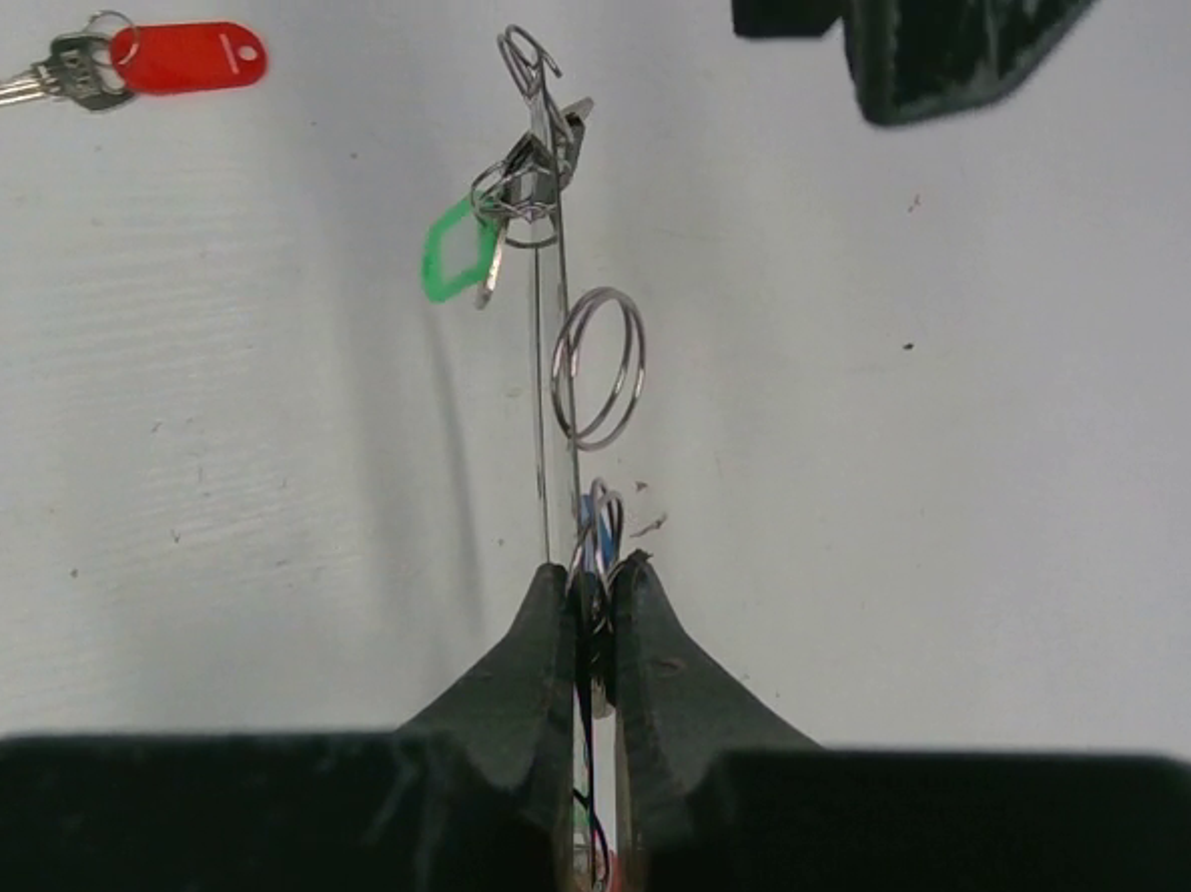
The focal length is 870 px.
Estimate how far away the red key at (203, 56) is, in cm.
26.9
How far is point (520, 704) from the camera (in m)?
0.086
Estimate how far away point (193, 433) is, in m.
0.273
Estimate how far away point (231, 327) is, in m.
0.282
